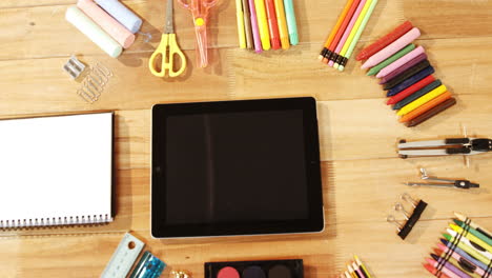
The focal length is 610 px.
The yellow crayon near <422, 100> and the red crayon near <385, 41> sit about ten centimetres from each other.
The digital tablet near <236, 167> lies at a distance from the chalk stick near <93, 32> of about thirty centimetres.
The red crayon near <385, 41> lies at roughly eighty-nine centimetres from the camera.
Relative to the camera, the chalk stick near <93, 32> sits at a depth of ninety-one centimetres.
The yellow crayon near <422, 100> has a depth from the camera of eighty-eight centimetres.
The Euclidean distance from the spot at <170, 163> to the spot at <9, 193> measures twenty-four centimetres.
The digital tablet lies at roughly eighty-six centimetres from the camera.
